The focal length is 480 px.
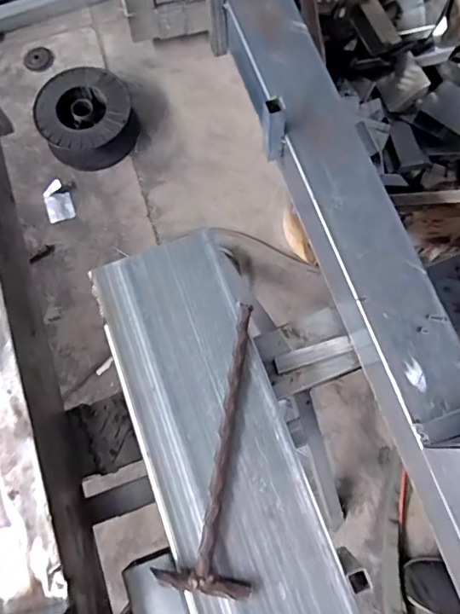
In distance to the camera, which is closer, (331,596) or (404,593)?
(331,596)

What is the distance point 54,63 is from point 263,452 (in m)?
1.397

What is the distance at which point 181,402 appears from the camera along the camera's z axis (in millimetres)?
500

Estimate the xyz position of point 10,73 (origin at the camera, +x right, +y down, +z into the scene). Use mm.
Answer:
(-648, -688, 1412)

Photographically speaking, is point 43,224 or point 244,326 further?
point 43,224

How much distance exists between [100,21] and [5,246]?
1.233 meters

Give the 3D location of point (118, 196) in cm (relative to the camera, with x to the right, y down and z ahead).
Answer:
(-30.8, -30.6, 132.7)

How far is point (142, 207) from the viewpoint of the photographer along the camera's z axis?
1309mm

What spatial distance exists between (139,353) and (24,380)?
0.116 meters

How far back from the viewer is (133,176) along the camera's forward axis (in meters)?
1.330

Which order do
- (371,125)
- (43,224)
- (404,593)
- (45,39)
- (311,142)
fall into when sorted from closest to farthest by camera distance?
1. (311,142)
2. (371,125)
3. (404,593)
4. (43,224)
5. (45,39)

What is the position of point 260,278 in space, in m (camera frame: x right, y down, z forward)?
(0.080, -0.075, 1.263)

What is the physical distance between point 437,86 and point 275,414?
28.24 inches

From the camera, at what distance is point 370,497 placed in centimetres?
111.7

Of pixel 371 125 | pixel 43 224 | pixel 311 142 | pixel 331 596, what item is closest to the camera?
pixel 331 596

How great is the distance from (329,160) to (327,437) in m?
0.799

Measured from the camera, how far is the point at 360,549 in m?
1.075

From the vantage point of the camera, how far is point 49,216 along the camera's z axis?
4.238 ft

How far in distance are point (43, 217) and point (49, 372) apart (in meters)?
0.871

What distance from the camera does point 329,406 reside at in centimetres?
114.9

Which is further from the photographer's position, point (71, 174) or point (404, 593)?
point (71, 174)

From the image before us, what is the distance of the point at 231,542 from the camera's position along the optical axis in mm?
458

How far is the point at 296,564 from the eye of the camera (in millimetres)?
453
